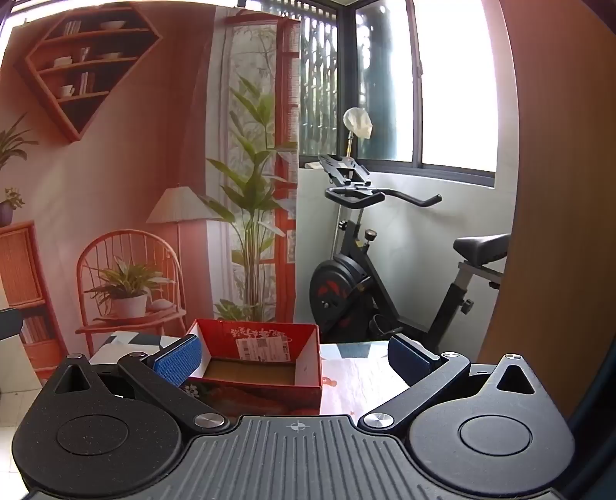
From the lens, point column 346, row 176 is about 128.2 cm away.
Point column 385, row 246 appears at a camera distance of 151.2 cm.
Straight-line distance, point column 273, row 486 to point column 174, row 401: 3.6 cm.
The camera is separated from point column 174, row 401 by 6.2 cm.
